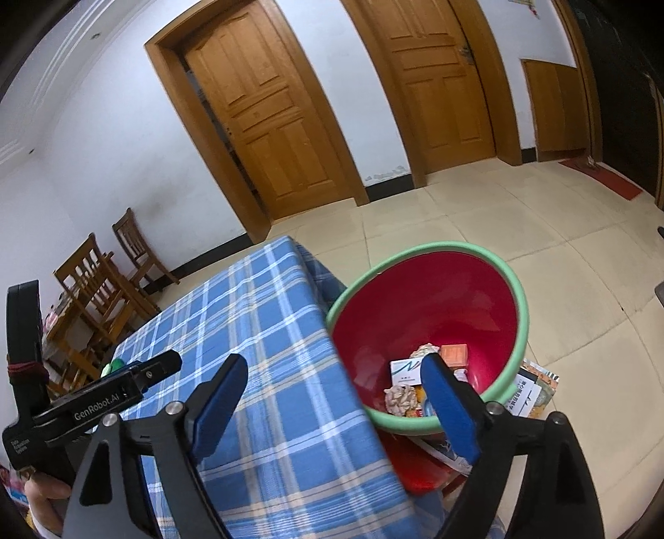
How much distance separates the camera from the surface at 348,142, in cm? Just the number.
150
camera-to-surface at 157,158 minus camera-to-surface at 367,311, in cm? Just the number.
109
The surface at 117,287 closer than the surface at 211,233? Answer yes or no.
Yes.
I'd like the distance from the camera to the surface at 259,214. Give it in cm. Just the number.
206
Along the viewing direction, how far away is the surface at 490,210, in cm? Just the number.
120
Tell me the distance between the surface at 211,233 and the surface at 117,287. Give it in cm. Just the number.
94
